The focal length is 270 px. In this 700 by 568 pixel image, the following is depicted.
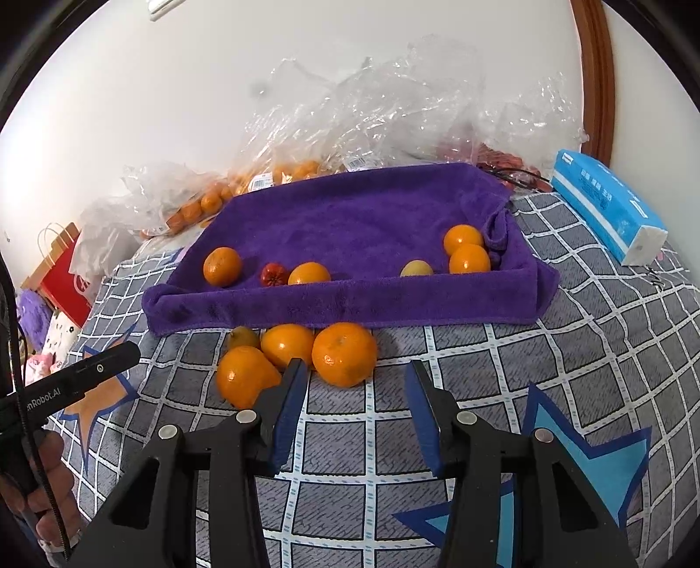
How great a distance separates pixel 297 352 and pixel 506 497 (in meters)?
0.15

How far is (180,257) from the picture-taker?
1.092 feet

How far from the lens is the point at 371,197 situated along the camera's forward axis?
32.0cm

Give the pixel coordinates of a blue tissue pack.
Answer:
[608,210]

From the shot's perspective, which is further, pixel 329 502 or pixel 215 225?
pixel 215 225

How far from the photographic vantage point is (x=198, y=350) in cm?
20.6

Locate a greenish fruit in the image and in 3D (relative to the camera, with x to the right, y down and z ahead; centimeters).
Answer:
(243, 337), at (-8.0, 2.9, 18.1)

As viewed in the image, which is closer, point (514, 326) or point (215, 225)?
point (514, 326)

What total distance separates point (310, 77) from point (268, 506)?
1.506 ft

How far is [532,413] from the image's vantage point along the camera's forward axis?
0.406 feet

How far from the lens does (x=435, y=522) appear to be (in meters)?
0.09

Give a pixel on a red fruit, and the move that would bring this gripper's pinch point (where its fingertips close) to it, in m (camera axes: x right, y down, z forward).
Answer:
(274,274), offset (-0.070, -0.056, 0.094)

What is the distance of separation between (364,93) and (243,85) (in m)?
0.24

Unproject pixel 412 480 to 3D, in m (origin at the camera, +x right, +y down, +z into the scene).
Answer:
(0.030, 0.097, 0.117)

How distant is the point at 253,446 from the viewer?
65 mm

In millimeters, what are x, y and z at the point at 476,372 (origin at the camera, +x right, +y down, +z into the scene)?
(75, 47, 151)

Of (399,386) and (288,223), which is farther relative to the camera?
(288,223)

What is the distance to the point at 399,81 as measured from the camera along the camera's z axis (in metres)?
0.23

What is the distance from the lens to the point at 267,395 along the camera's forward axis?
8.7 centimetres

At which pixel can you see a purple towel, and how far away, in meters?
[350,219], 0.295 meters

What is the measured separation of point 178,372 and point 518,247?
0.970ft
